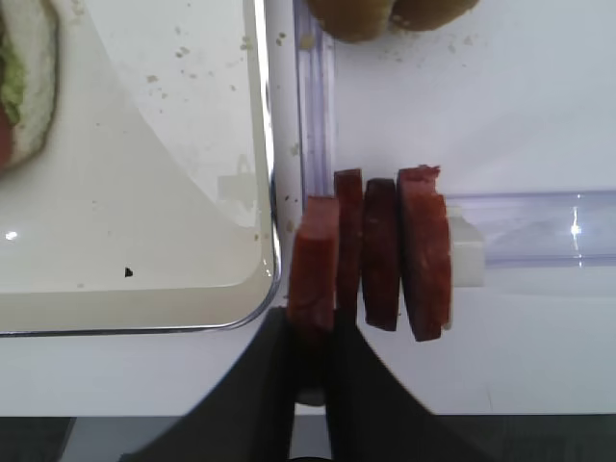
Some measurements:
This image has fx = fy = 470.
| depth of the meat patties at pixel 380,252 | 6.3 inches |
